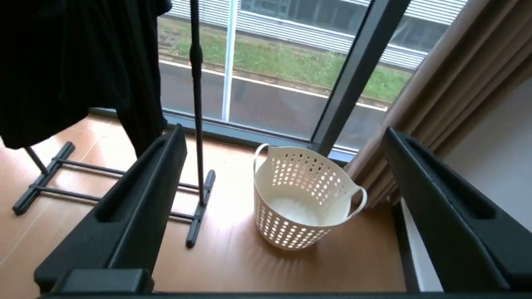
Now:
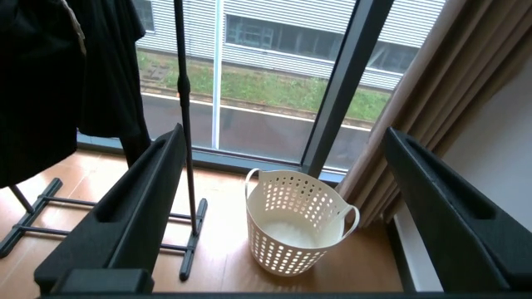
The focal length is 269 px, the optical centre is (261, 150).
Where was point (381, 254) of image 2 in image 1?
[384, 235]
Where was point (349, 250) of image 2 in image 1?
[353, 229]
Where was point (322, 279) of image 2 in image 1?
[324, 254]
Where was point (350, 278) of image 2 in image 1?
[351, 256]
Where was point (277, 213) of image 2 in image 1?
[284, 188]
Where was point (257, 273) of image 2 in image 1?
[261, 245]
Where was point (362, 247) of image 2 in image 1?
[366, 227]
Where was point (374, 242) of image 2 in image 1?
[378, 223]
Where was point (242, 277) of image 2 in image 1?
[246, 248]
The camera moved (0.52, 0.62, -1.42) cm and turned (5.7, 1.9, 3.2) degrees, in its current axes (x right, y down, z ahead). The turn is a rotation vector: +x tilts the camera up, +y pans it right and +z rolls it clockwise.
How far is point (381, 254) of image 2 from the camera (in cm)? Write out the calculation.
Same point in image 1: (384, 235)
Lens distortion: small
Corrected for the turn = (384, 235) rotated by (-5.7, -1.9, -3.2) degrees = (383, 257)
Shift in y = 257 - 254 = 3 px, too small to triangulate
Estimated depth ≈ 133.3 cm
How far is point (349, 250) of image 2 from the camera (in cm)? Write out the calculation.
Same point in image 1: (353, 229)
Lens distortion: small
Corrected for the turn = (353, 229) rotated by (-5.7, -1.9, -3.2) degrees = (351, 253)
Shift in y = 253 - 250 = 3 px, too small to triangulate
Estimated depth ≈ 132.6 cm
